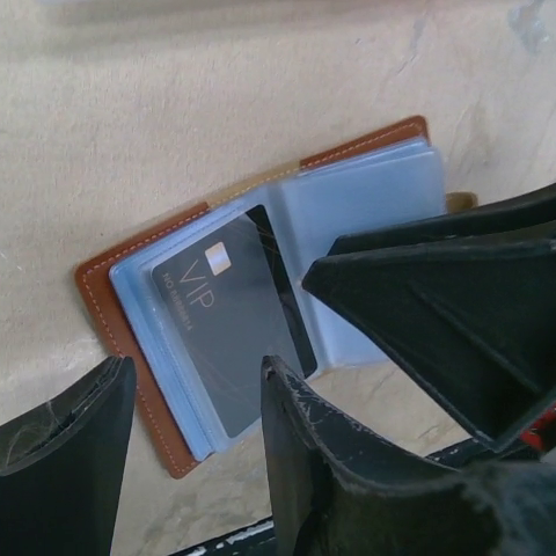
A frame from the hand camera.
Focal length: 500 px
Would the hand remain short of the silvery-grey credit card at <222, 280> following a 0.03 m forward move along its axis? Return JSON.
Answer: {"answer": true}
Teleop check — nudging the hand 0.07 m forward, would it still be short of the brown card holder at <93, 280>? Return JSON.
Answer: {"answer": false}
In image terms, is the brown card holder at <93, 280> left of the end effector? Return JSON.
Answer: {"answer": true}
